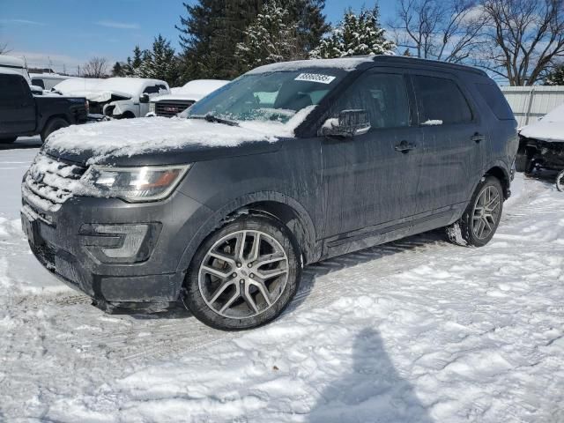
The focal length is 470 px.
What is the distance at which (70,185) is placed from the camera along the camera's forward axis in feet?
8.60

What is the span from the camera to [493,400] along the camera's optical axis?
2.37 metres

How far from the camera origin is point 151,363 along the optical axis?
2604 millimetres

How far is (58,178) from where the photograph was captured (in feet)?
9.04

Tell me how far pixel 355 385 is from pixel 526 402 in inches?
33.5

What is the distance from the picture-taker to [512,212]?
6562 mm

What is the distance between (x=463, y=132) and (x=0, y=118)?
9990 millimetres

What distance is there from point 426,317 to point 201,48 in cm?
4090

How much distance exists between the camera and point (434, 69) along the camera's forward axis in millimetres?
4305

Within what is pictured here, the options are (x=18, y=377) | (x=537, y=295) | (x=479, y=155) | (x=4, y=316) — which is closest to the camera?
(x=18, y=377)

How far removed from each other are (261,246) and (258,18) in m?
29.1

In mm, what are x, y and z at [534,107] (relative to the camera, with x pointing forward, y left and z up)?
(20938, -11204, 4634)

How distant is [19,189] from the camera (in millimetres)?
6363

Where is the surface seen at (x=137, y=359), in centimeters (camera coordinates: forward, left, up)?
(264, 81, -83)

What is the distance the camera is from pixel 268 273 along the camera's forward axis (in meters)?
2.97

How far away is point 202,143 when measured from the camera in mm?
2730

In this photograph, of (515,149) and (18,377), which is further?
(515,149)

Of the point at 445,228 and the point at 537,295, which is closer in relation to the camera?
the point at 537,295

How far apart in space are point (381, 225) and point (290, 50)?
67.5 ft

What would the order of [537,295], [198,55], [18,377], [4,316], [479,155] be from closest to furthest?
1. [18,377]
2. [4,316]
3. [537,295]
4. [479,155]
5. [198,55]

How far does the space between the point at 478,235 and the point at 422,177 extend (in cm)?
138

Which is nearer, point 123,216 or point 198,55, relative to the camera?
point 123,216

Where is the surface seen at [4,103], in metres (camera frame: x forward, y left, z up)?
(10.44, 6.13, 2.39)
